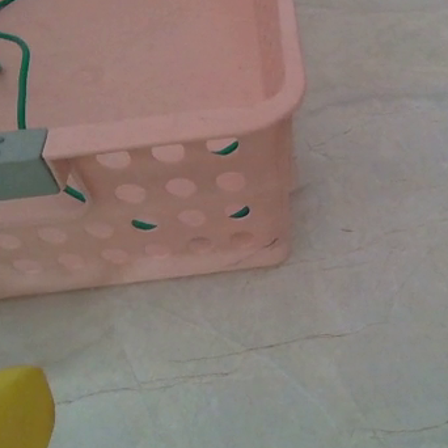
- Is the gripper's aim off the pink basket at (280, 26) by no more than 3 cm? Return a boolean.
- false
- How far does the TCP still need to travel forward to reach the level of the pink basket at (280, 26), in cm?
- Looking down the gripper's axis, the fingertips are behind the pink basket at (280, 26) by 9 cm.
